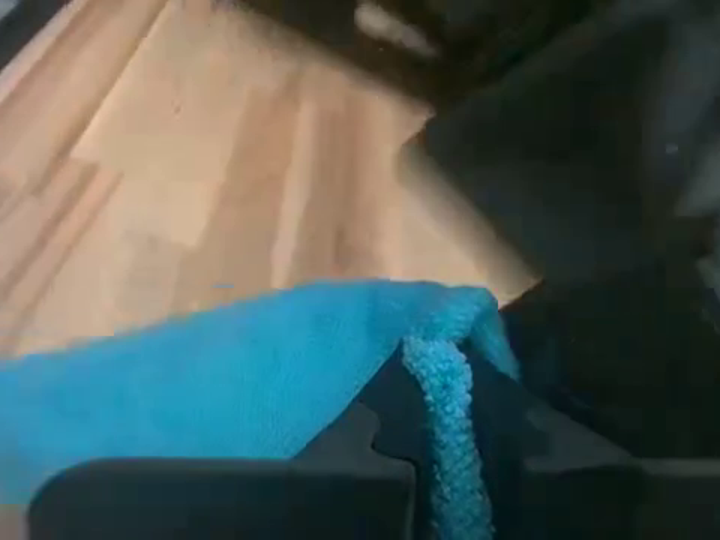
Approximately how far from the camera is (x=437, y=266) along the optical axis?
41.7cm

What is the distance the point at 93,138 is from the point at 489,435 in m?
0.323

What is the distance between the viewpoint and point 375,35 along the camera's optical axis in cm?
57.5

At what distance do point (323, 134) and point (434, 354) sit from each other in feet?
1.246

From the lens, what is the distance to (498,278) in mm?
457

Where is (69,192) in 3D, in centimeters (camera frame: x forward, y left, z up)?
(27.9, 16.3, 4.4)

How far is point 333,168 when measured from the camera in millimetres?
421

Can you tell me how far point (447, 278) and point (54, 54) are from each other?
32.9 centimetres

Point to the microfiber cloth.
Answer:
(198, 381)

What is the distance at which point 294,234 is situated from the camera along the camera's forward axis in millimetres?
351

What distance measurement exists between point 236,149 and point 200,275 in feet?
0.404

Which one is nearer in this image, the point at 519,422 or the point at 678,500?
the point at 678,500

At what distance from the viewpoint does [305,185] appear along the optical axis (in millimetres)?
388

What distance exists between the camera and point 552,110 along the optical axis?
99 millimetres

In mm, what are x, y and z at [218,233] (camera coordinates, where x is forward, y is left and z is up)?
(316, 91, 24)

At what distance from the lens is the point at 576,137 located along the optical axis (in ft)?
0.320

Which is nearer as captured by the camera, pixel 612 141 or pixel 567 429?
pixel 567 429

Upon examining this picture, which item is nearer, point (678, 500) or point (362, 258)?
point (678, 500)
